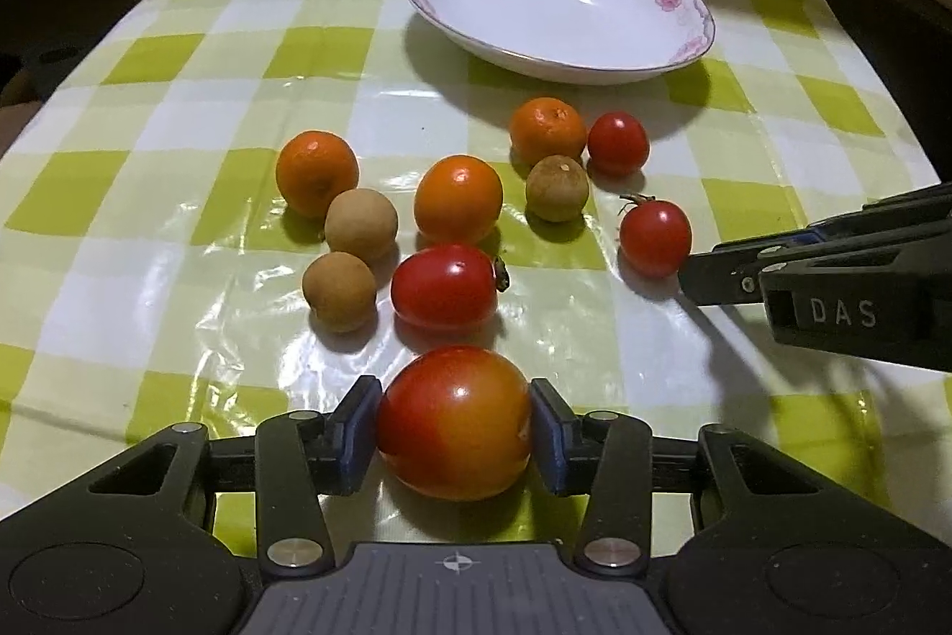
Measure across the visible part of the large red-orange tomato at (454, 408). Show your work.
Actual size ~ 3.9 cm
Edge pixels: (454, 345), (454, 501)
Size in the image = 501 - 345 = 156 px
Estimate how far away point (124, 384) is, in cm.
15.9
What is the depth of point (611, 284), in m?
0.20
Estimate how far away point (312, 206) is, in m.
0.20
